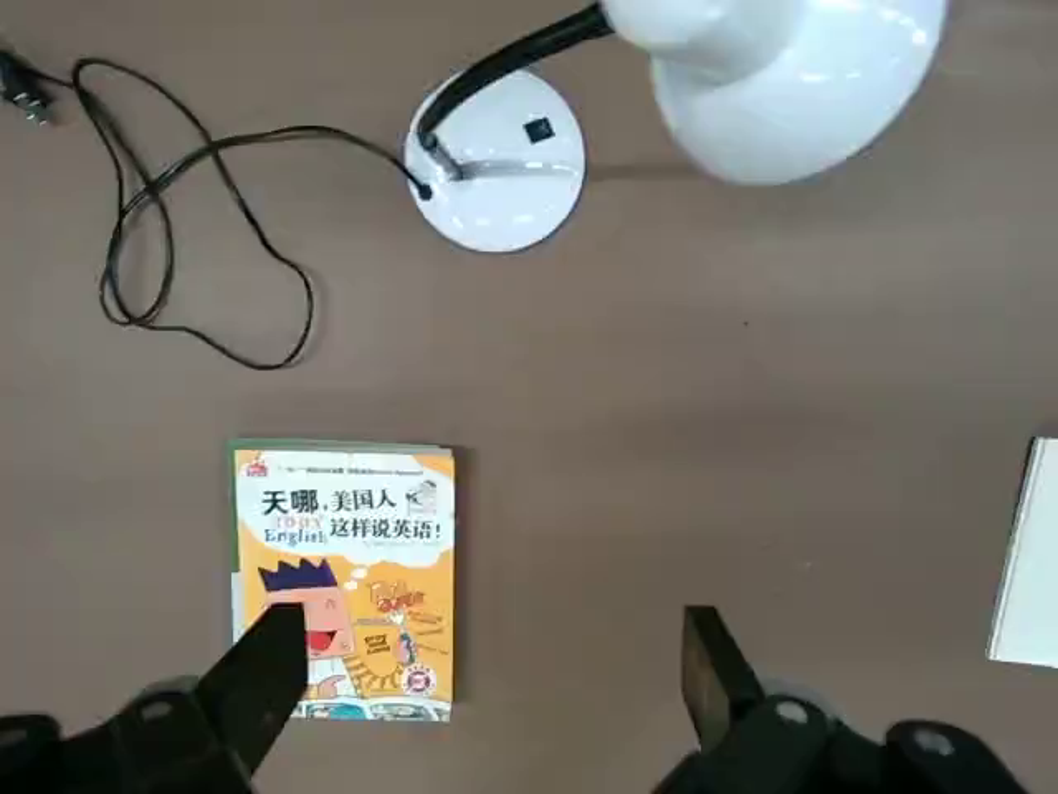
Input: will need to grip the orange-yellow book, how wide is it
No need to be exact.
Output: 18 cm
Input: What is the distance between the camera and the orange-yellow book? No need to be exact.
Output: 52 cm
